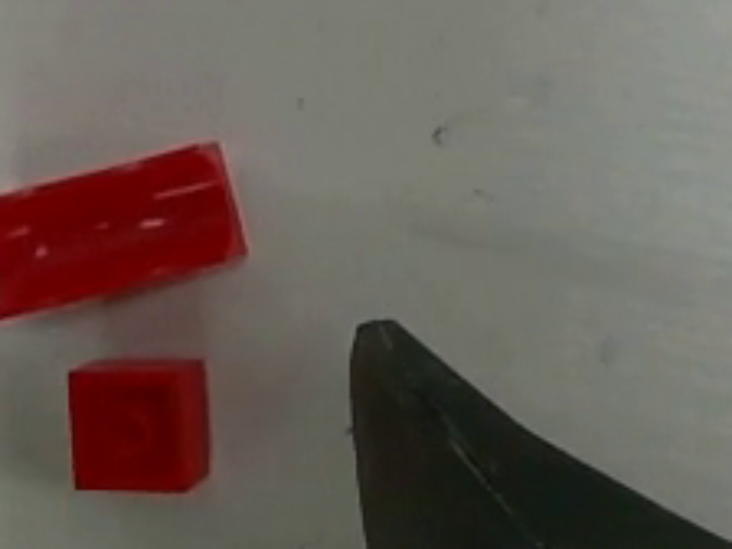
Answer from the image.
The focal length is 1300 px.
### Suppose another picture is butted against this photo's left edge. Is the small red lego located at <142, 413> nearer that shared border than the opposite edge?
Yes.

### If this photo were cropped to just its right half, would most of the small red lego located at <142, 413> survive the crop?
No.

